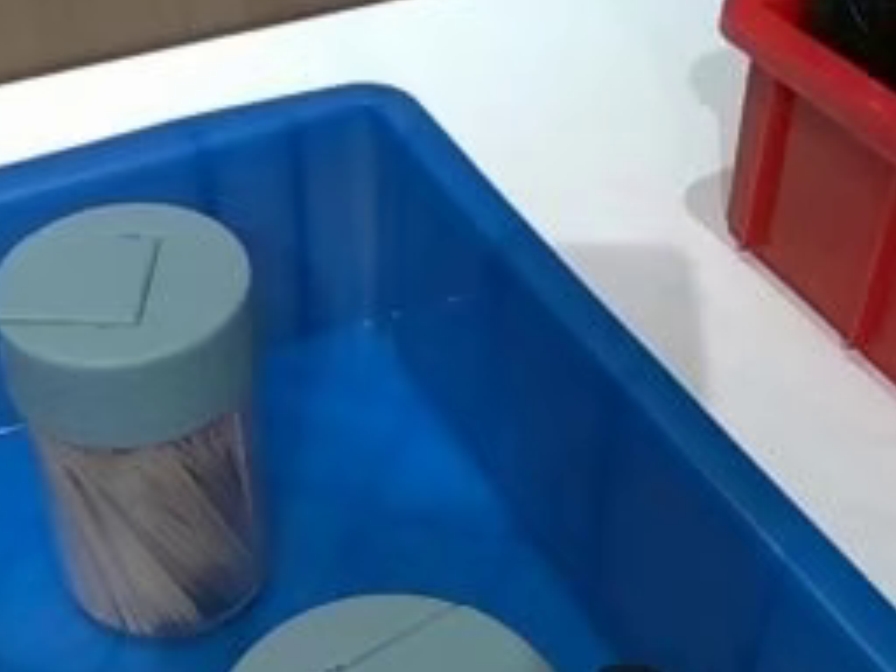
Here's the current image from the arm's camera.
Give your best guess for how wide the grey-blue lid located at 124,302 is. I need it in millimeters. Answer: roughly 43 millimeters
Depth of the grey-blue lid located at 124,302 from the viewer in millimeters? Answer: Looks like 240 millimeters.
